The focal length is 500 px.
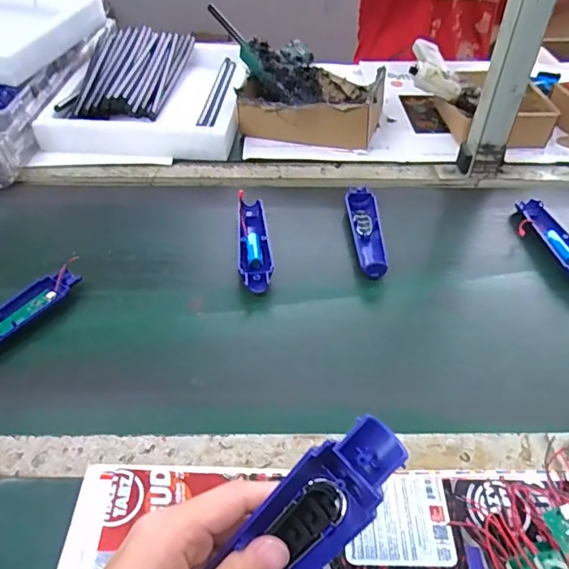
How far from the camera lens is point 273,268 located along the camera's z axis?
0.58m

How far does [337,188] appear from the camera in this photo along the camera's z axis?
2.374ft

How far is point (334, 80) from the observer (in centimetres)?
88.8

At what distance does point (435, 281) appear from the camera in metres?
0.61

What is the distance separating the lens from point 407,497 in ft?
1.25

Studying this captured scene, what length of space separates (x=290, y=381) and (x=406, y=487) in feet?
0.55

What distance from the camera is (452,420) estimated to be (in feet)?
1.77

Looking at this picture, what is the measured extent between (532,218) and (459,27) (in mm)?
642

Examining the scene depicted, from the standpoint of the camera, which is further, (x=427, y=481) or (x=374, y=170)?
(x=374, y=170)

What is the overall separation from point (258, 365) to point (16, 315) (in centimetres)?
25.2

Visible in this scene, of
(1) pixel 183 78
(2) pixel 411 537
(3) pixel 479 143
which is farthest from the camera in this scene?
(1) pixel 183 78

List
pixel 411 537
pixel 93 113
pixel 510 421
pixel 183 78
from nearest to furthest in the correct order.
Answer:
pixel 411 537, pixel 510 421, pixel 93 113, pixel 183 78

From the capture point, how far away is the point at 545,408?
53.1 cm

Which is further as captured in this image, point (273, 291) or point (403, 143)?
point (403, 143)

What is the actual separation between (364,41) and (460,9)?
0.721ft

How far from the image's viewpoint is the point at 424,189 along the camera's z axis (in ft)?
2.43

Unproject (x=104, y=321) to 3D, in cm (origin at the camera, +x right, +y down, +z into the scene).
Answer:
(-19.0, 3.9, 53.0)

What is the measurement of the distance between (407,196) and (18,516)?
1.945ft

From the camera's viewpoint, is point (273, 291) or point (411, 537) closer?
point (411, 537)

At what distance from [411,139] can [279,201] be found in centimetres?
27.6

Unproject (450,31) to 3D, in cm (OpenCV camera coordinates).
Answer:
(35.2, -53.6, 108.4)

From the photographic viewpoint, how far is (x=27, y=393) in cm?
48.5

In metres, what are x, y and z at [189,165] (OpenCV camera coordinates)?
(-0.140, -0.176, 0.750)
